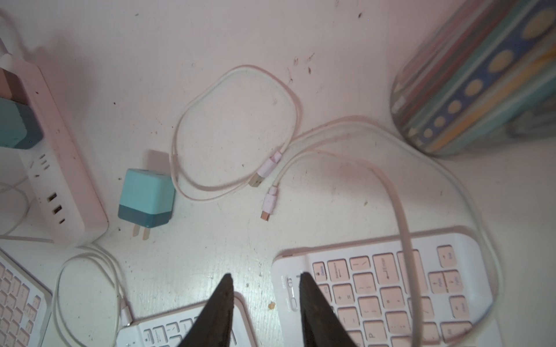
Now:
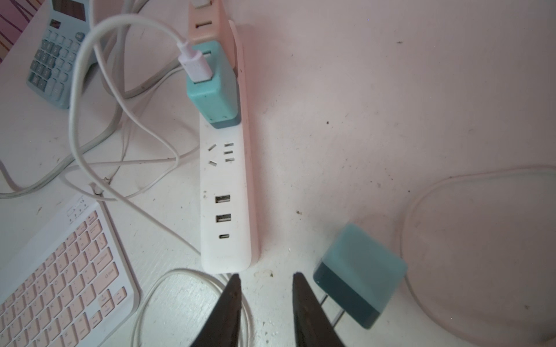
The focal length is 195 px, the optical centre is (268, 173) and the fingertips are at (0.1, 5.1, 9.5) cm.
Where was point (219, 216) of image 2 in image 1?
[54, 210]
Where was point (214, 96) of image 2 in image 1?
out of view
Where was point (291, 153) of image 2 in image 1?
[101, 139]
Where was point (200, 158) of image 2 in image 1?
[28, 176]
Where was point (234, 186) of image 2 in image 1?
[56, 184]
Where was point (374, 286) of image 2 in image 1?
[148, 201]
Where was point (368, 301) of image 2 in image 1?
[146, 212]
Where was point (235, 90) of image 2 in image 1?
[18, 115]
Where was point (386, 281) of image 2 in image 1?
[153, 194]
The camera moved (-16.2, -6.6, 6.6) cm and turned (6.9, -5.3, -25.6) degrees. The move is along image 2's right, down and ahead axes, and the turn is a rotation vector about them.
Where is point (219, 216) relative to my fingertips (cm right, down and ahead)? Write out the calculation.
Same point in image 1: (54, 210)
Lens distortion: small
With the camera's turn undone = (54, 210) rotated by (-6.9, 5.3, 25.6) degrees = (89, 145)
Parallax in x = 89 - 219 = -130 px
Pixels from centre = 89 - 268 = -179 px
Depth = (focal length * move right - pixels from centre * move ahead) / parallax = (195 * (-16.2) - (-179) * 6.6) / (-130) = (-3159 - (-1181.4)) / (-130) = -1977.6 / (-130) = 15.2 cm
Right of the camera: about -3.9 cm
Down from the camera: about 3.1 cm
From the fingertips = (right, down, depth) - fingertips = (-3.9, 3.1, 15.2) - (0.1, 5.1, 9.5) = (-4.0, -2.0, 5.7) cm
Between the fingers? no
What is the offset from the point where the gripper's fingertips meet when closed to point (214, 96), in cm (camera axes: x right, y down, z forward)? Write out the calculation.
Same point in image 1: out of view, so can't triangulate
Depth by eye: about 13.7 cm
Right of the camera: about -3.8 cm
Down from the camera: about -5.1 cm
From the fingertips = (right, down, depth) - fingertips = (-3.8, -5.1, 13.7) - (0.1, 5.1, 9.5) = (-3.9, -10.2, 4.2) cm
Between the fingers? no
